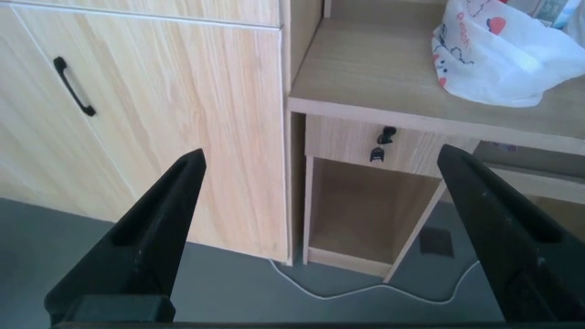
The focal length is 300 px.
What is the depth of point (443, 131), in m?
0.464
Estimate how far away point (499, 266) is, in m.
0.090
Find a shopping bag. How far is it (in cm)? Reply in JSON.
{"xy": [512, 50], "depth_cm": 41.5}
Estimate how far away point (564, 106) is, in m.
0.472
